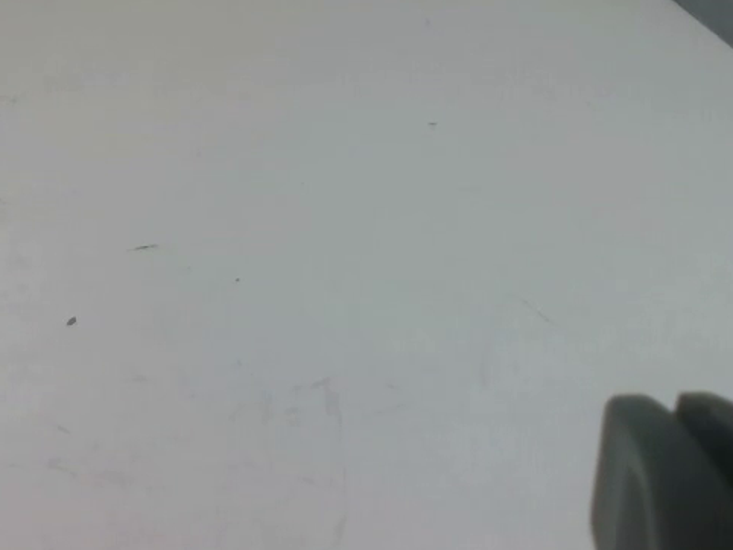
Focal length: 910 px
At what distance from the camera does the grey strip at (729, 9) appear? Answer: 0.495 meters
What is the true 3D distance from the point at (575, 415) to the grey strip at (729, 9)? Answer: 0.301 meters
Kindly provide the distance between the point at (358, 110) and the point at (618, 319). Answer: 0.177 meters
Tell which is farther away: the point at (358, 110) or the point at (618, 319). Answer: The point at (358, 110)
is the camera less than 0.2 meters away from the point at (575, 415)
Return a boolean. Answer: False
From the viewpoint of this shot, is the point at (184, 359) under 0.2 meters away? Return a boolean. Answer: False
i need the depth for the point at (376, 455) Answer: 0.281 meters
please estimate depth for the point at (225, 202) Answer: 0.387 meters
